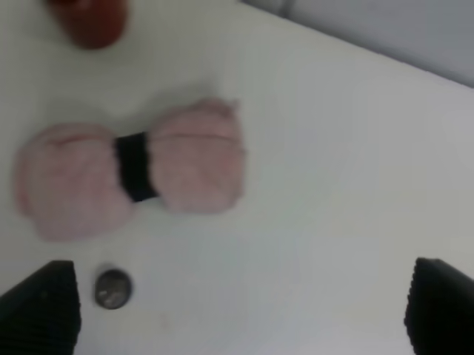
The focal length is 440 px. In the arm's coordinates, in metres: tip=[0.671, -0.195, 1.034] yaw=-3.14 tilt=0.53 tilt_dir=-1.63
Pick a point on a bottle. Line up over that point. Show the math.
Bottle: at (94, 24)
Going straight down, the gripper lands at: (229, 256)
Offset right in the picture ≈ -0.107 m
Offset up in the picture ≈ 0.185 m
Picture right, in the arm's axes = (cos(yaw), sin(yaw)) = (cos(-3.14), sin(-3.14)) = (-1.000, -0.002)
Picture up, in the arm's axes = (-sin(yaw), cos(yaw)) = (0.002, -1.000)
Move = offset right × picture right + offset up × picture up = -0.107 × (-1.000, -0.002) + 0.185 × (0.002, -1.000) = (0.107, -0.185) m
New position = tip + move = (0.671, -0.195) + (0.107, -0.185) = (0.778, -0.380) m
Length of the move = √(0.107² + (-0.185)²) = 0.214 m
Lined up to begin with (within 0.02 m)? 0.214 ≥ 0.02, so no
